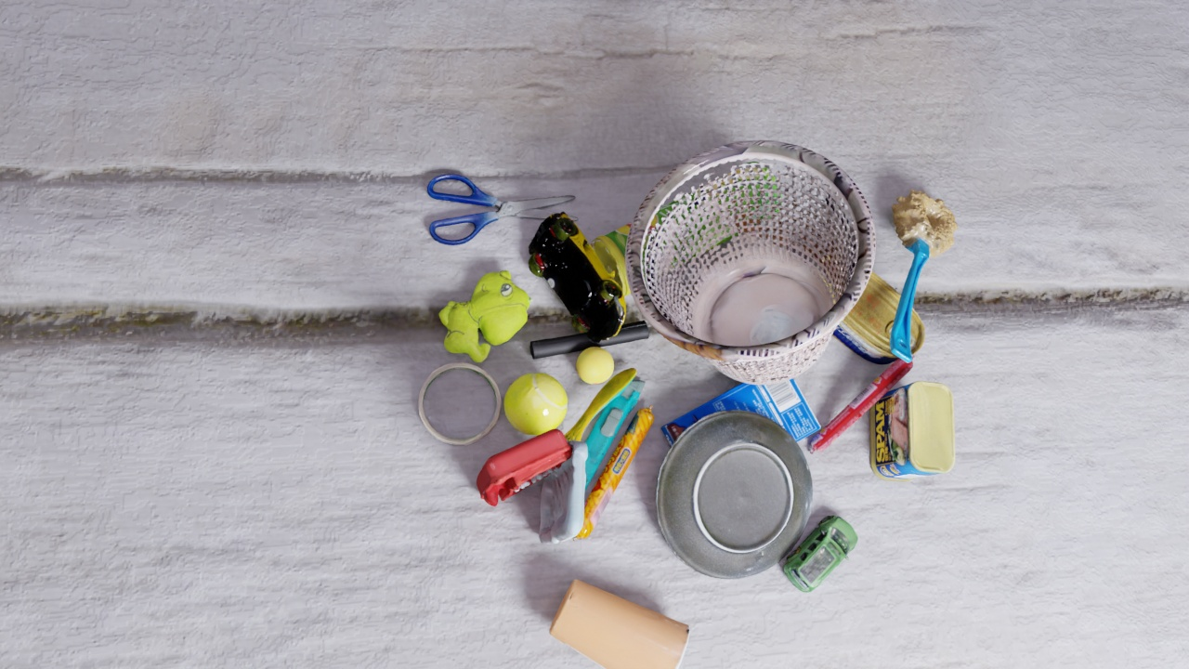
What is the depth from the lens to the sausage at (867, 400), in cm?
93.7
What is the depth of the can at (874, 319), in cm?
97.0
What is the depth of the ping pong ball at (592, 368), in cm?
91.1
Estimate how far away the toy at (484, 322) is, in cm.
91.1
